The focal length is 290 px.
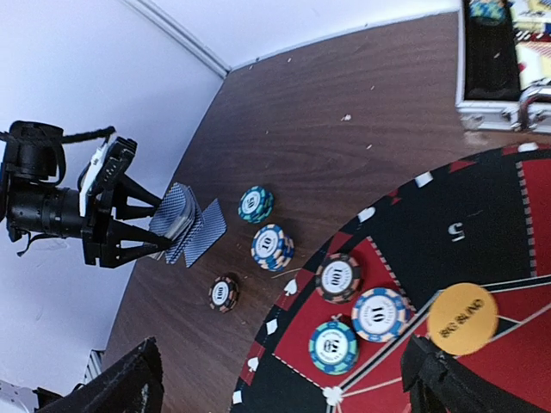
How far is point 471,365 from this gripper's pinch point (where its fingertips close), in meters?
0.141

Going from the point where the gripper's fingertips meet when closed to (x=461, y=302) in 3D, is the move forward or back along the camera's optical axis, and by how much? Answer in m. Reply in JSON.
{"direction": "forward", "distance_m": 0.069}

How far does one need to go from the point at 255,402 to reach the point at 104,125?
0.530m

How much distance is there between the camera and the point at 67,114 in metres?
0.430

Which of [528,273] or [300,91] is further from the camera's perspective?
[300,91]

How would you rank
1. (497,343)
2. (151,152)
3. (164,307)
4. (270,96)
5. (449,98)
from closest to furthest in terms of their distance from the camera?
(497,343), (449,98), (164,307), (270,96), (151,152)

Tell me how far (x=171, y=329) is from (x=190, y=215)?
167mm

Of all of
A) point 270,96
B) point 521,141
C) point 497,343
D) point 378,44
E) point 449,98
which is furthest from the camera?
point 270,96

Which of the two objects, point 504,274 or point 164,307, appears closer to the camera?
point 504,274

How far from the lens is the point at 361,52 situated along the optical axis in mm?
346

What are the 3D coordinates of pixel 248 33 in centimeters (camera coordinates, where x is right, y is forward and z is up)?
(-6.2, 50.4, 33.5)

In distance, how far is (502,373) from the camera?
124 mm

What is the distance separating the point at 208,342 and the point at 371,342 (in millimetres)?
191

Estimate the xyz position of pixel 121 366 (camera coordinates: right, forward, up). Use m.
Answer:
(-0.047, 0.069, -0.049)

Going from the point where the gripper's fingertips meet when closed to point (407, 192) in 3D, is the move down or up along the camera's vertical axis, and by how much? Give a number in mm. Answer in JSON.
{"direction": "up", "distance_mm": 64}

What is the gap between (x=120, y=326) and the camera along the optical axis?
1.477 feet

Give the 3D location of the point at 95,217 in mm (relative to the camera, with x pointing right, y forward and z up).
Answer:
(-196, 270, -14)

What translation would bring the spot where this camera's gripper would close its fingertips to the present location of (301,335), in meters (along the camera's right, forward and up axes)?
(0.017, 0.140, -0.057)

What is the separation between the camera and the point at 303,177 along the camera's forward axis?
1.034 ft

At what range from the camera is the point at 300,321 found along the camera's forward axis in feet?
0.785

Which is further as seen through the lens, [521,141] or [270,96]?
[270,96]

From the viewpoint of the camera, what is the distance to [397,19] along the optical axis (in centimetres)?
33.2

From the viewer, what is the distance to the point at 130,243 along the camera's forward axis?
19.63 inches

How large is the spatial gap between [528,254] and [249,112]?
0.422 m

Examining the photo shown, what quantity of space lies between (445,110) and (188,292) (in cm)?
36.3

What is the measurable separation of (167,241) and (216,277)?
7.2 cm

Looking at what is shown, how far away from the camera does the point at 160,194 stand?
567 mm
